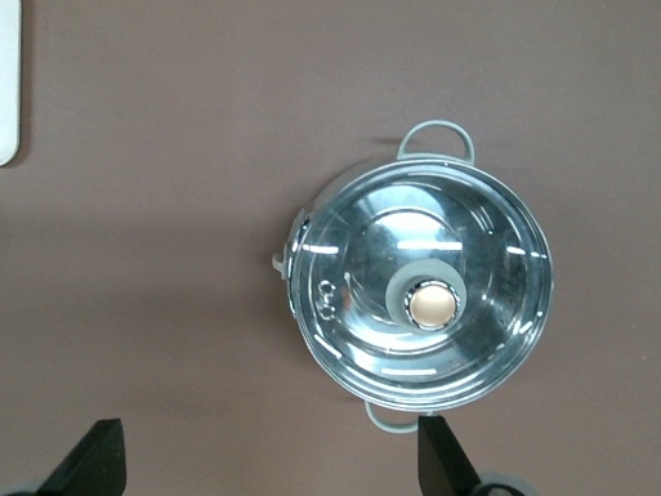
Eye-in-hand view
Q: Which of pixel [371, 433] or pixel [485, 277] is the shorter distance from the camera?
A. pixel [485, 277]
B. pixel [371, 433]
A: A
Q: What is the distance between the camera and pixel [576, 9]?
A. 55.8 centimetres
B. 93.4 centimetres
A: A
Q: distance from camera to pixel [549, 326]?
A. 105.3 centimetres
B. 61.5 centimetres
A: B
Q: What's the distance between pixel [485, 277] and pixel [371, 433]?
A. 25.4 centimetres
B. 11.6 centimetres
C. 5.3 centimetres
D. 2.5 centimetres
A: A
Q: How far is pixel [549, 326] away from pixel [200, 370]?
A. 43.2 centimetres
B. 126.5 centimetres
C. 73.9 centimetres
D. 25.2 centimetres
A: A
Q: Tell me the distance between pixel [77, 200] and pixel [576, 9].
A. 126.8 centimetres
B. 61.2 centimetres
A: B
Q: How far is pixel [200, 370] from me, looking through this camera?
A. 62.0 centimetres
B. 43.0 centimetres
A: A
